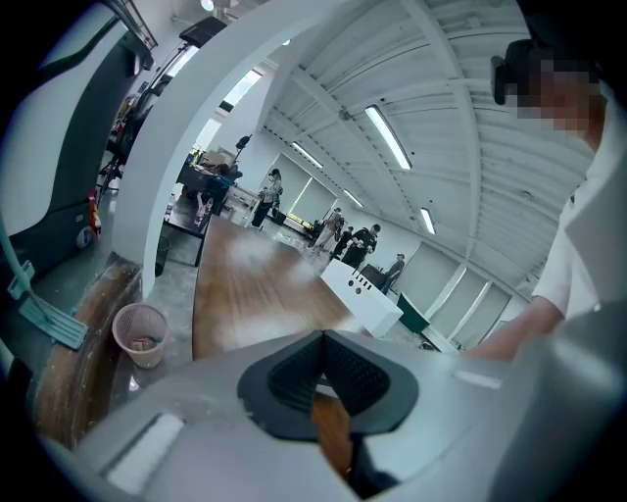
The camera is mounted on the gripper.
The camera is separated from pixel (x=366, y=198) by 15.5 feet.
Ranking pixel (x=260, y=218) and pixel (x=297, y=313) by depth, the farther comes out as pixel (x=260, y=218).
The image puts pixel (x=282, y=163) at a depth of 15.1 feet.
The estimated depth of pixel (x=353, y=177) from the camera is 14.6 feet.
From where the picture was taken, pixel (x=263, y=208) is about 10.8 feet away.
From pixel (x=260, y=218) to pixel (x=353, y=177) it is 10.5 feet.
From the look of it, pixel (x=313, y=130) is 9.5 feet from the camera.
